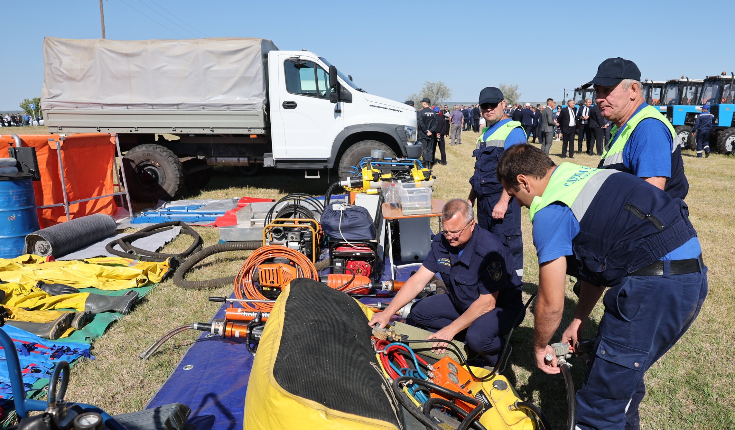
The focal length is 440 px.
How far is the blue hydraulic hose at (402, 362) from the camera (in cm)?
236.1
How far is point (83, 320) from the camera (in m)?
3.719
